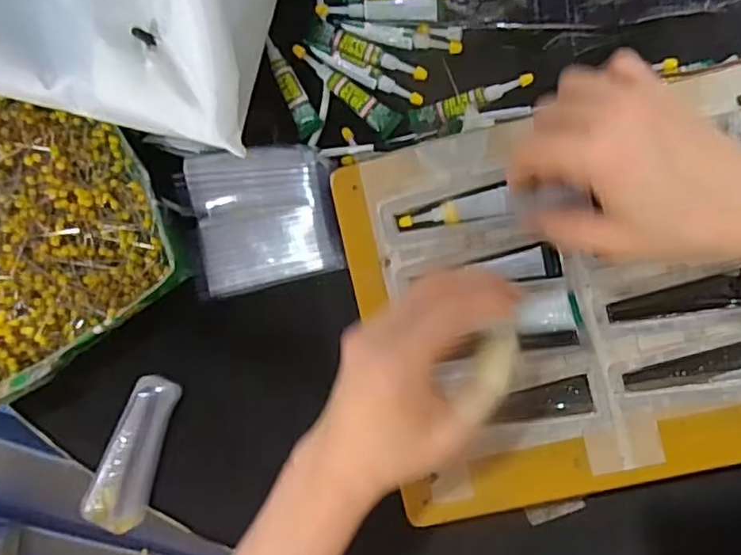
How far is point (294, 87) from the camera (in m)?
0.411
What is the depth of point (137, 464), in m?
0.402
